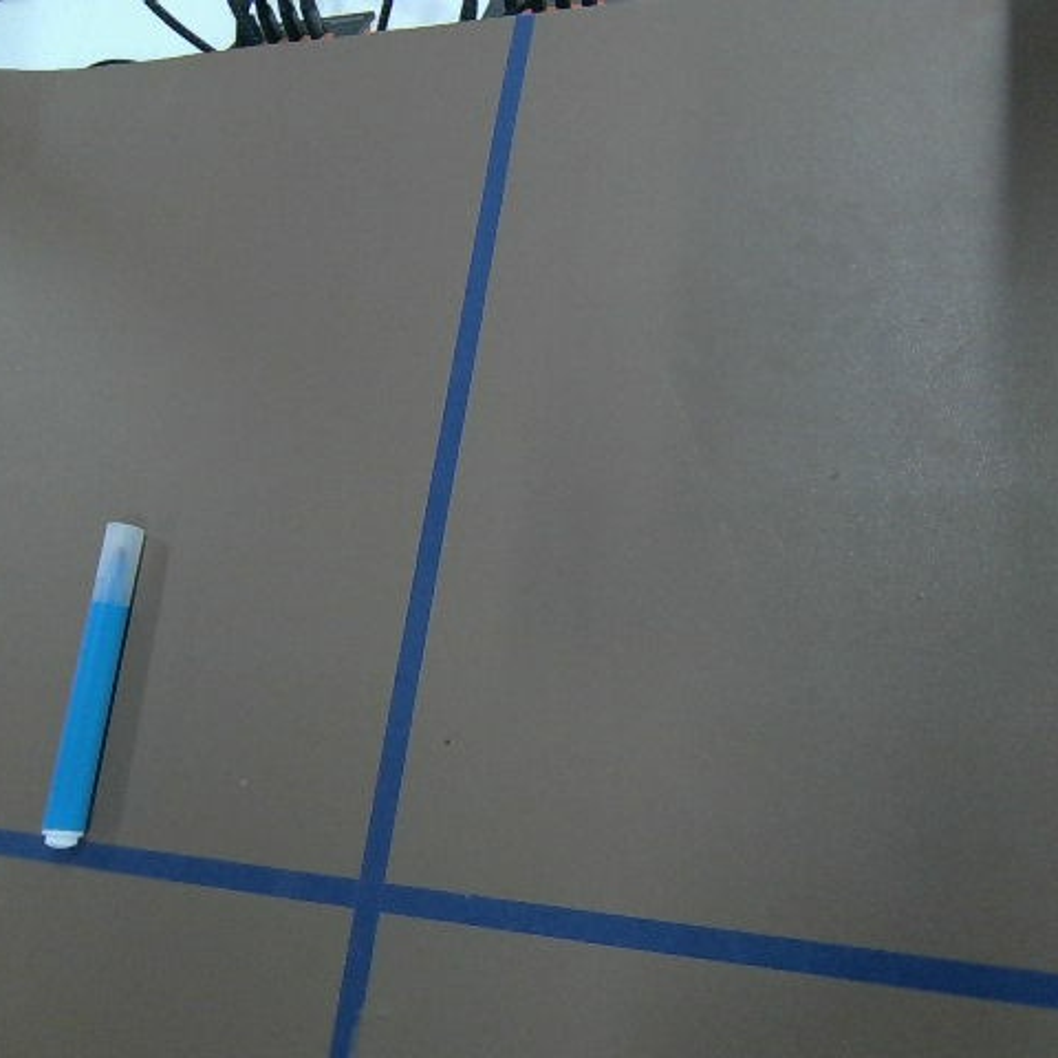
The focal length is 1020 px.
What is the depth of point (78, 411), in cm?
48.1
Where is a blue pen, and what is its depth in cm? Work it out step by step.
Position in the image: (102, 640)
Edges: (60, 847), (127, 525)
Apparent size = √((127 − 60)² + (847 − 525)²) = 329 px
Actual size ≈ 13.2 cm
Depth = focal length × actual size ÷ apparent size = 1020 × 13.2 ÷ 329 = 40.9 cm
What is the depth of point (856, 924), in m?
0.327
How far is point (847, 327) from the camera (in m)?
0.393
